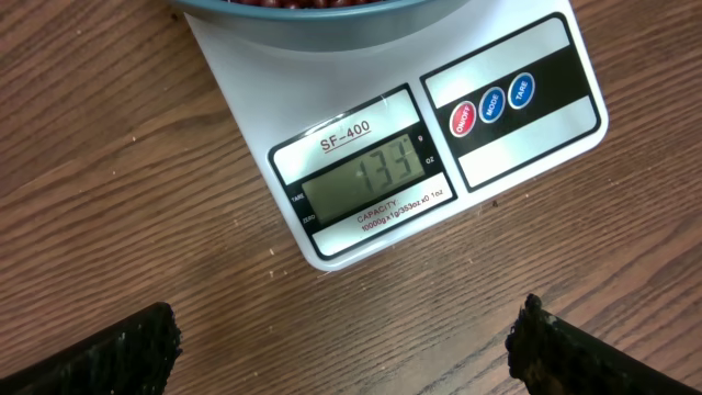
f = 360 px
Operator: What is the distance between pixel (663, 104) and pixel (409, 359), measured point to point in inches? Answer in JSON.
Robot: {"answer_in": 7.0}
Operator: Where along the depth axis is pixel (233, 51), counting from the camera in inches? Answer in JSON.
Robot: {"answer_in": 6.0}
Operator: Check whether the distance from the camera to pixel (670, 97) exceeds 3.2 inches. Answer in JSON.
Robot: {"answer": true}
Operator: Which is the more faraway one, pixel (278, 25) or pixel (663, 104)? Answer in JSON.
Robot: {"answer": "pixel (663, 104)"}
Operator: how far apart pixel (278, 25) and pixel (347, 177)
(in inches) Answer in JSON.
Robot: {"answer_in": 3.3}
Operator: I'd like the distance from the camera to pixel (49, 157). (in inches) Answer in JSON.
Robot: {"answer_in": 6.8}
